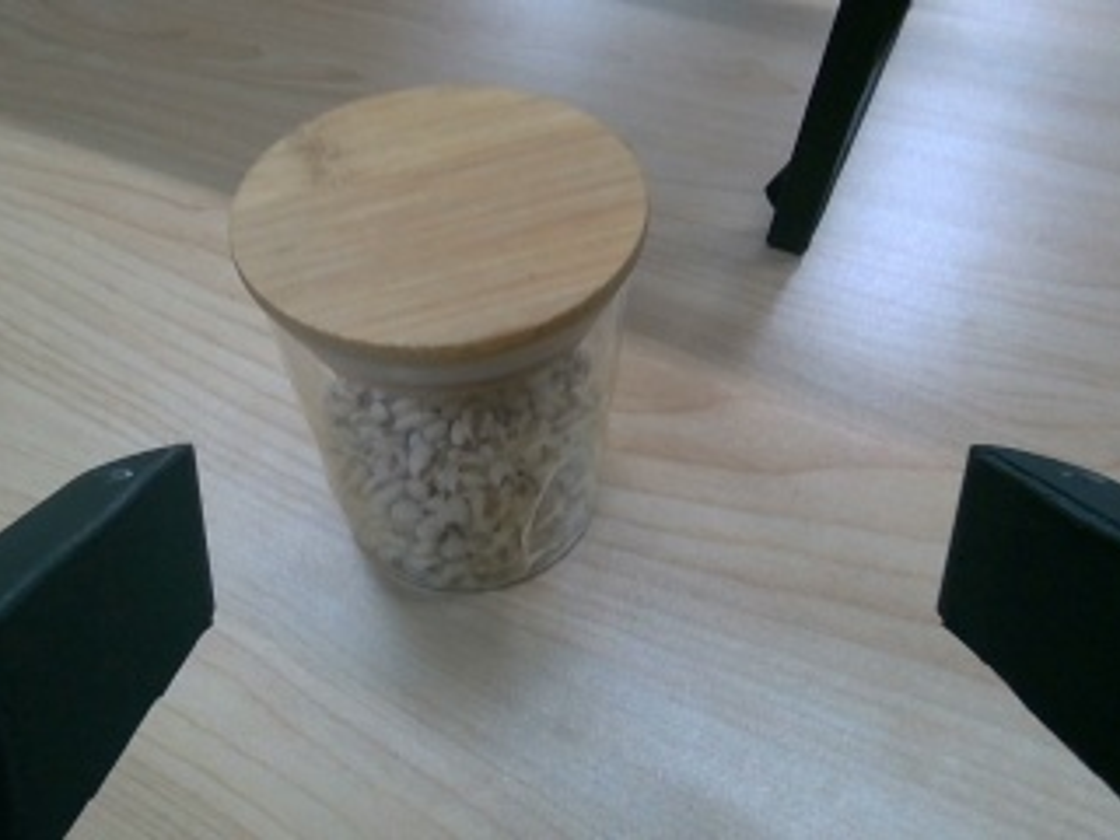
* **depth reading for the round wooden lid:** 13 centimeters
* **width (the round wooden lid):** 7 centimeters
